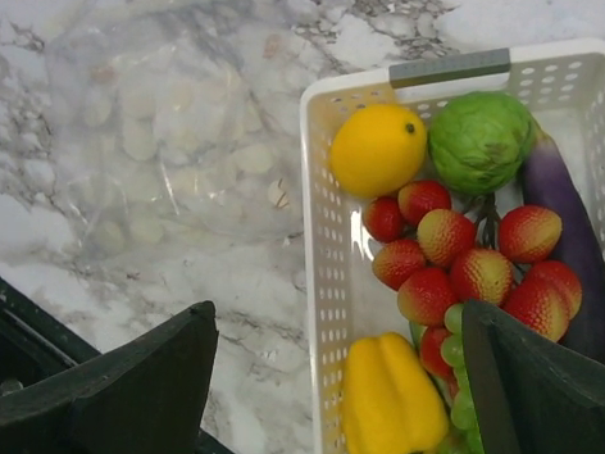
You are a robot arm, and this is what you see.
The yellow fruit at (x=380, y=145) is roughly 74 millimetres across.
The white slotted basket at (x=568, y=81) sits 347 millimetres from the camera.
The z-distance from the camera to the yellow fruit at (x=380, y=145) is 339 millimetres.
